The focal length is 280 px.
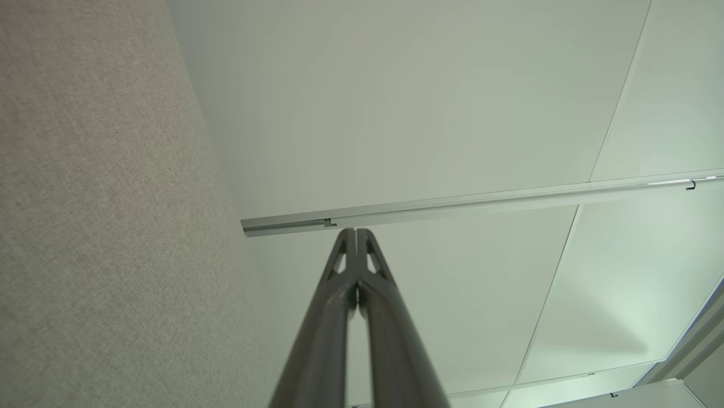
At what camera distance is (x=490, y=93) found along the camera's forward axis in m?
0.646

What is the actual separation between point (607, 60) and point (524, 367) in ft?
4.140

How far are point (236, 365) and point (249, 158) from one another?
481 millimetres

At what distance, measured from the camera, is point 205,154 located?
33.8 cm

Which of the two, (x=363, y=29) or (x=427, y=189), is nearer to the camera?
(x=363, y=29)

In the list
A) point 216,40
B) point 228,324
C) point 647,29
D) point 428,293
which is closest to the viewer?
point 228,324

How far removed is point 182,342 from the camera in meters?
0.239

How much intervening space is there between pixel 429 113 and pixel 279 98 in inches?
13.59

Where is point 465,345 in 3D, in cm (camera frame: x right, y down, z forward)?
(42.9, 54.1, 114.5)

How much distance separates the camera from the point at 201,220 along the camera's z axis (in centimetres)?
30.2

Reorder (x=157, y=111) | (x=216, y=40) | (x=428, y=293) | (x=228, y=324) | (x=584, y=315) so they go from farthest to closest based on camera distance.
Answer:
1. (x=584, y=315)
2. (x=428, y=293)
3. (x=216, y=40)
4. (x=228, y=324)
5. (x=157, y=111)

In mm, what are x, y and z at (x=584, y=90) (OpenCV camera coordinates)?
(546, -308, 660)

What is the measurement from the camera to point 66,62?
15.9 centimetres

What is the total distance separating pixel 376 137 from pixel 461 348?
3.168 feet

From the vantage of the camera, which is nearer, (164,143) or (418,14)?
(164,143)

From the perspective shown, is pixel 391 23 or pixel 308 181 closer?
pixel 391 23

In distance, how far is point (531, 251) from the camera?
0.914 m

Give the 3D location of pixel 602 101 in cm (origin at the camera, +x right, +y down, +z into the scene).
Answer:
(60.8, -29.1, 67.7)

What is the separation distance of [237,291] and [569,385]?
1.761 m

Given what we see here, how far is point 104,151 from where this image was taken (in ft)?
0.598

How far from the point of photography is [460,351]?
45.59 inches

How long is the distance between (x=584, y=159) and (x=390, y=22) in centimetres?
64.9

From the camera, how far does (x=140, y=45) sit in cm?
23.5
